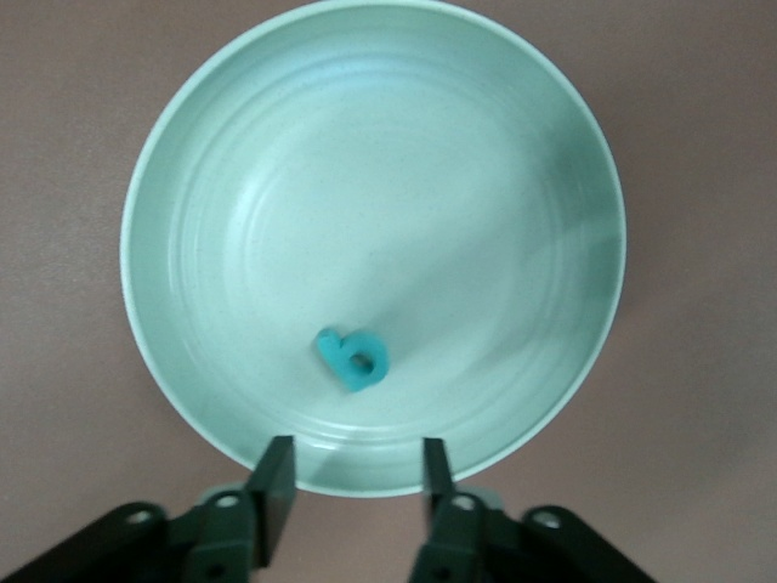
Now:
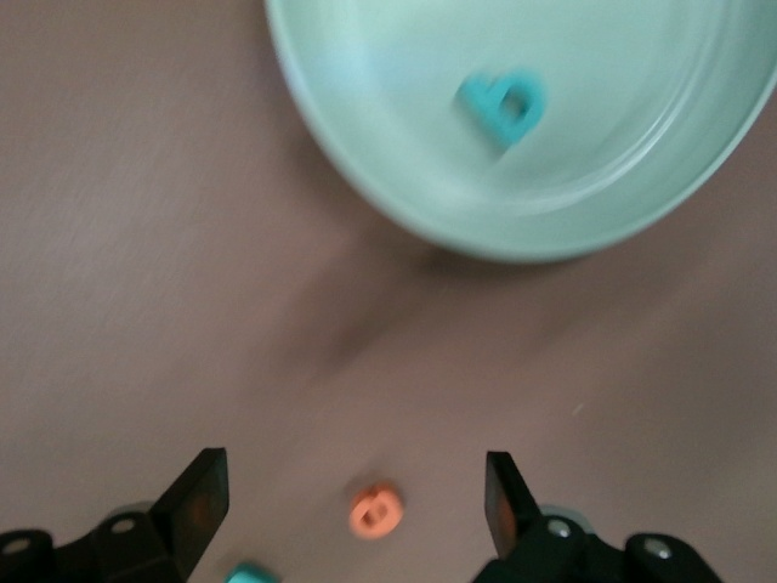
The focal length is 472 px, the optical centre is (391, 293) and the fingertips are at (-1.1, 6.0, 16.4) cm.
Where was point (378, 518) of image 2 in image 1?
out of view
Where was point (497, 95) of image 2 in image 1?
[345, 353]
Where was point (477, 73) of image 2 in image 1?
[331, 329]
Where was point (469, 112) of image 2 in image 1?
[322, 359]
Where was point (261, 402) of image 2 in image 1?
out of view
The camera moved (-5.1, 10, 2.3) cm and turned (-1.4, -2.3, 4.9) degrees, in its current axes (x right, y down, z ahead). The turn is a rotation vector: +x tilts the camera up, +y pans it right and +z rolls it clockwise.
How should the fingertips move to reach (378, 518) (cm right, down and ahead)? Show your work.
In image 1: out of view, so can't triangulate
Depth ≈ 24.0 cm
Right of the camera = (x − centre x) × depth / focal length = (378 − 391) × 24.0 / 472 = -0.7 cm
Down from the camera = (y − centre y) × depth / focal length = (518 − 293) × 24.0 / 472 = 11.4 cm
From the fingertips = (right, down, depth) − fingertips = (-0.7, 11.4, 24.0) − (-1.1, 6.0, 16.4) = (0.4, 5.4, 7.6) cm
Between the fingers? no
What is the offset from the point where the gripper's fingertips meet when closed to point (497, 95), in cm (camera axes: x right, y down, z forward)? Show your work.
In image 1: (345, 353)
Lens distortion: small
Corrected for the turn = (345, 353) rotated by (1.4, 2.3, -4.9) degrees = (369, 344)
Shift in y = 344 − 95 = 249 px
Pixels from centre = 344 − 293 = 51 px
Depth = (focal length × move down − pixels from centre × move ahead) / shift = (472 × 10 − 51 × 2.3) / 249 = (4720 − 117.3) / 249 = 4602.7 / 249 = 18.5 cm
Right of the camera = (x − centre x) × depth / focal length = (497 − 391) × 18.5 / 472 = 4.2 cm
Down from the camera = (y − centre y) × depth / focal length = (95 − 293) × 18.5 / 472 = -7.8 cm
From the fingertips = (right, down, depth) − fingertips = (4.2, -7.8, 18.5) − (-1.1, 6.0, 16.4) = (5.3, -13.8, 2.1) cm
Between the fingers? no
